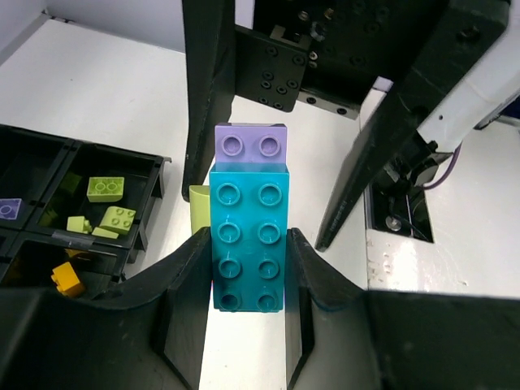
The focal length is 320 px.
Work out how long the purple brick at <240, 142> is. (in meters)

I'd guess 0.030 m.

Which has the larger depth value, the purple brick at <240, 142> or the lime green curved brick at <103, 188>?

The lime green curved brick sits farther back.

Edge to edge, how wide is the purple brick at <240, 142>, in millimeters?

That'd be about 16 mm.

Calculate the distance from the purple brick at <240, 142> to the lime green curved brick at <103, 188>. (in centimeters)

Estimated: 38.7 cm.

